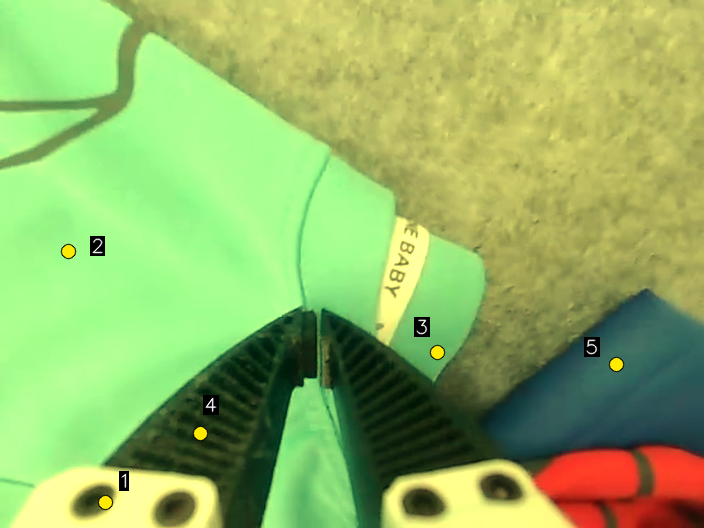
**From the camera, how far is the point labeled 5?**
13.1 cm

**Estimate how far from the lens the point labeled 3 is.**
13.3 cm

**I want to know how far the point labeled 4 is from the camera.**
8.9 cm

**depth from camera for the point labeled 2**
12.9 cm

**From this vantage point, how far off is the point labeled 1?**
7.3 cm

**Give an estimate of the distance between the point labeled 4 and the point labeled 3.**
6.7 cm

